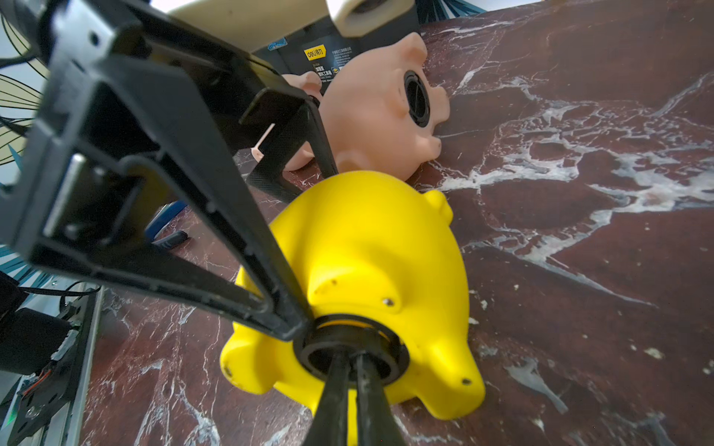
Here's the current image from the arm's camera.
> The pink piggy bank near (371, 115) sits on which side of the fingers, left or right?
right
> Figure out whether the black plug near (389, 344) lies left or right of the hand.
right
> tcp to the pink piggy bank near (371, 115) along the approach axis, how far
~13.4 cm
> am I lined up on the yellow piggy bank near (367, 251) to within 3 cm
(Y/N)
N
